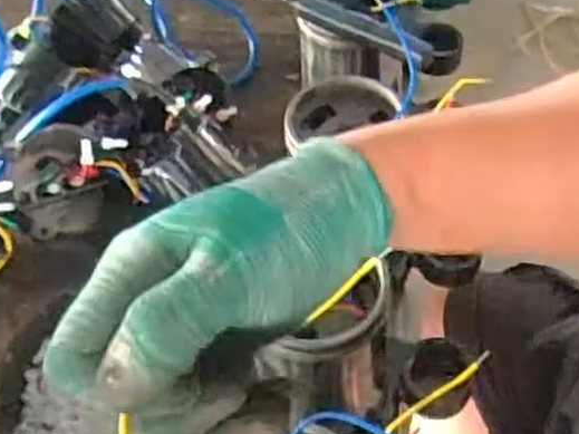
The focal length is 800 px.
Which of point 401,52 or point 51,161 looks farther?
point 51,161

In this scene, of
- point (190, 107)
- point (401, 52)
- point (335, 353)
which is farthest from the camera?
point (190, 107)

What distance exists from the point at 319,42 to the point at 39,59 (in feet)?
0.915

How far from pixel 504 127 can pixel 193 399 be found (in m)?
0.174

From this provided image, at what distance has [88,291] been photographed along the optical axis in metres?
0.306

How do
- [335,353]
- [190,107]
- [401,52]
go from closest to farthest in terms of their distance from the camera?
[335,353], [401,52], [190,107]

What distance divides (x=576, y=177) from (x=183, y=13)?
665 mm

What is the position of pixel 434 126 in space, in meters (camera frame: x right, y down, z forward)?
(0.065, -0.041, 0.354)

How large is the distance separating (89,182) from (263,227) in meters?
0.474

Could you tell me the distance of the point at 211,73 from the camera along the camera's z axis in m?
0.774

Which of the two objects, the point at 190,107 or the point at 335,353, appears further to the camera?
the point at 190,107

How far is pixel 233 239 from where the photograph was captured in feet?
0.980

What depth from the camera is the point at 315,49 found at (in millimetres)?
667

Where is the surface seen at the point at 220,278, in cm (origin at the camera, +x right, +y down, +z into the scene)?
(-2.4, 2.1, 29.1)

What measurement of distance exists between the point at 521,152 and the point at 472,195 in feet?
0.097

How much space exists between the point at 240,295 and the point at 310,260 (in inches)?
1.24

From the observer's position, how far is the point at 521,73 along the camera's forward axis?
199.4cm

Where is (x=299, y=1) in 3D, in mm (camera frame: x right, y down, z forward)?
(8, -174, 646)

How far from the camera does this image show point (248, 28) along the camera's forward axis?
910 millimetres

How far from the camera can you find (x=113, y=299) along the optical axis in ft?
1.000

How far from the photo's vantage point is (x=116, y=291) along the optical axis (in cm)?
30.5

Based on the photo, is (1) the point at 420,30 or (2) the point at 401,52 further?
(1) the point at 420,30

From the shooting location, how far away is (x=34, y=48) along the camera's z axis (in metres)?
0.776
